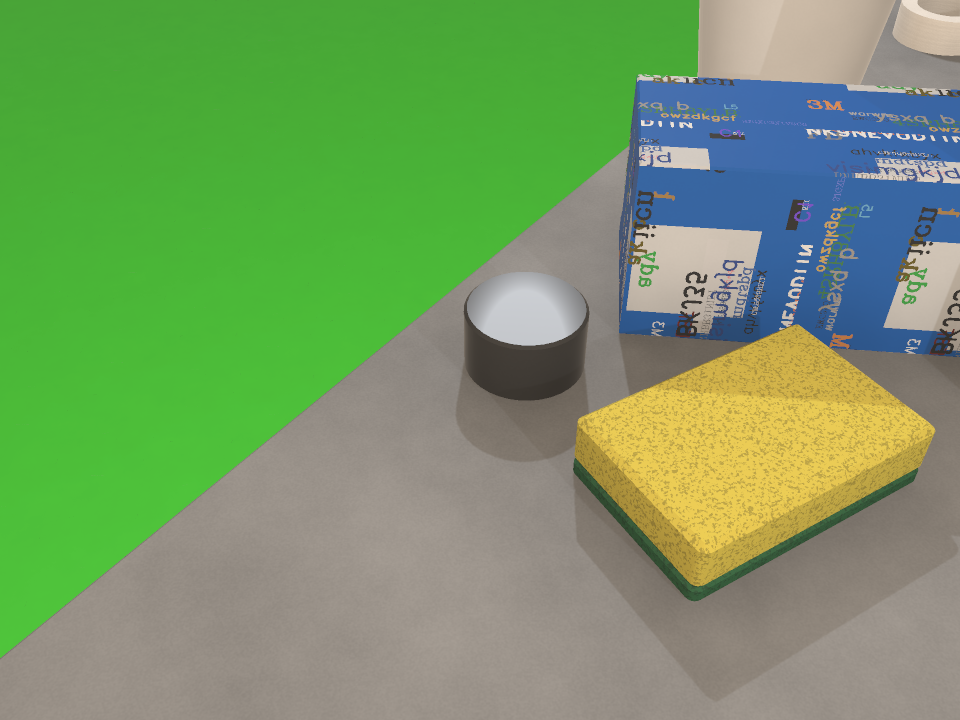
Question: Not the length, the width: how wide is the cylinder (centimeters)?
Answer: 4.1 cm.

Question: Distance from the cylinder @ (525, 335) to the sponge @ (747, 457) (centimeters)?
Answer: 8.3 cm.

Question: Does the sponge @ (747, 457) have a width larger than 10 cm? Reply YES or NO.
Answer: NO.

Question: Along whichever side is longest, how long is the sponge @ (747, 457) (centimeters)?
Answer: 9.4 cm.

